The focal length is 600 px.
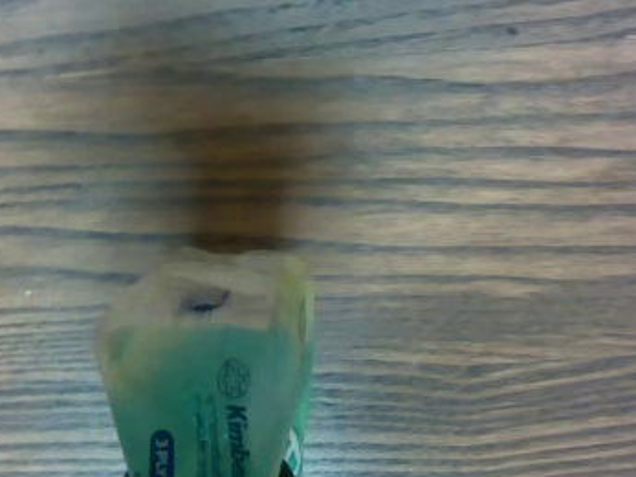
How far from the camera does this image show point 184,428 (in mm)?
69

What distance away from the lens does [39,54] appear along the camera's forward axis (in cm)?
11.9

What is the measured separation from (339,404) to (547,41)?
3.64 inches

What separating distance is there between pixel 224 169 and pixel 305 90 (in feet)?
0.08

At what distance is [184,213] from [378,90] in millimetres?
49

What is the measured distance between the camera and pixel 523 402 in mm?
153

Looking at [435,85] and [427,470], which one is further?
[427,470]

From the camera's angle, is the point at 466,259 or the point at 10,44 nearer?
the point at 10,44

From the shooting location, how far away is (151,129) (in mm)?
125

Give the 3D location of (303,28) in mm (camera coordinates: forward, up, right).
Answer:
(124, 43, -3)

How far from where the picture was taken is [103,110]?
123 mm

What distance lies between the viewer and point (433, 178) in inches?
5.35

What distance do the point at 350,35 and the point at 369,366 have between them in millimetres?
75

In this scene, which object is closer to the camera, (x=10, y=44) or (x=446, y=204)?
(x=10, y=44)

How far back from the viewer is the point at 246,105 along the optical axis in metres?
0.13

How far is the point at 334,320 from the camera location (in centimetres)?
14.1

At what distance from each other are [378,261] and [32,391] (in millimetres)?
90

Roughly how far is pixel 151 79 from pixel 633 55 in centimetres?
10.0

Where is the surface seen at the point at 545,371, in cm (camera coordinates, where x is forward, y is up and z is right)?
(15.1, -3.2, 5.4)

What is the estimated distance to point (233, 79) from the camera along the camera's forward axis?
0.411ft

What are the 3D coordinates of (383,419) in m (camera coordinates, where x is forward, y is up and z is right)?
(0.150, -0.045, 0.016)
